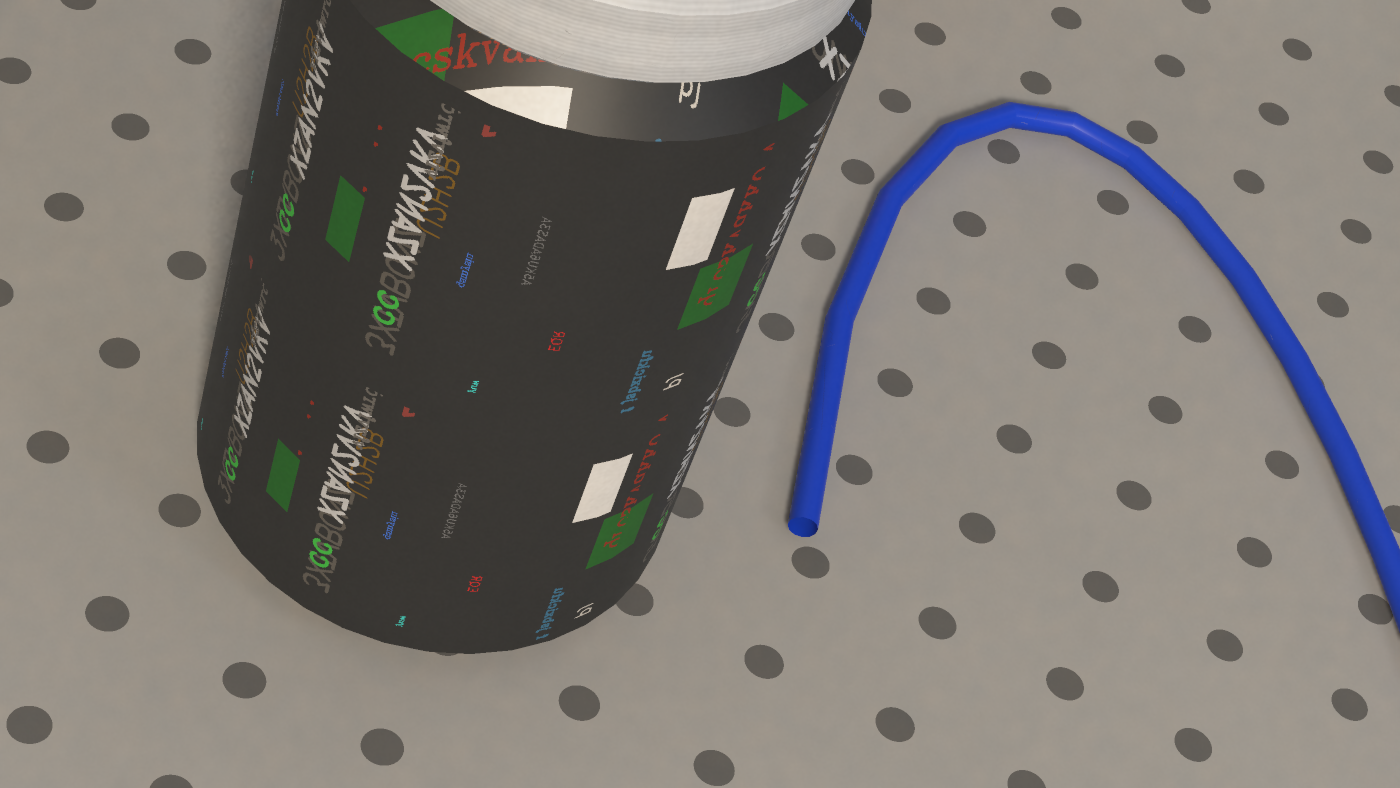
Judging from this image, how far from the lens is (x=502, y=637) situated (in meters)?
0.42

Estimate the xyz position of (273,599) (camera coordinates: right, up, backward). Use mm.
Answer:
(-64, -31, -429)

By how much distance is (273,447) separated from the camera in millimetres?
405

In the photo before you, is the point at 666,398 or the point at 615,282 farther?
the point at 666,398

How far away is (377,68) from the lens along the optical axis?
34.8cm

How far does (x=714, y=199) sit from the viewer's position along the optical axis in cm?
35.8

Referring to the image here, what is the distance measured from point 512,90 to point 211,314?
134mm

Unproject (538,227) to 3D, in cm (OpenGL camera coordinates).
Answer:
(-2.0, 2.1, -35.5)

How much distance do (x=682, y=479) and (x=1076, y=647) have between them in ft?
0.26

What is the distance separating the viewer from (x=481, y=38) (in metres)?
0.34

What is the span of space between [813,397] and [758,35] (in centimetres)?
14.5

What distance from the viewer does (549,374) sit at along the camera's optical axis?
37.6 centimetres

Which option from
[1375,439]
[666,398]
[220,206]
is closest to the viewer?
[666,398]

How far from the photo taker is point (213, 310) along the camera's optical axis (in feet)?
1.52

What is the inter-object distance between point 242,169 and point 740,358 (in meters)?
0.09

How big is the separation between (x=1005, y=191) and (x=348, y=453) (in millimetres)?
177

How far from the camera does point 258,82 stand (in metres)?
0.50

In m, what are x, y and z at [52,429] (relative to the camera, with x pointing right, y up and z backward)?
(-0.099, -0.005, -0.439)

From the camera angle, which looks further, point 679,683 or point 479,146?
point 679,683

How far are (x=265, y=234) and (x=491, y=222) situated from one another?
0.04 m

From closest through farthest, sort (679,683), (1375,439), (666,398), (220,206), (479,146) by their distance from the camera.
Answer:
(479,146)
(666,398)
(679,683)
(220,206)
(1375,439)

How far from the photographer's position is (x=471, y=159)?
1.145 feet
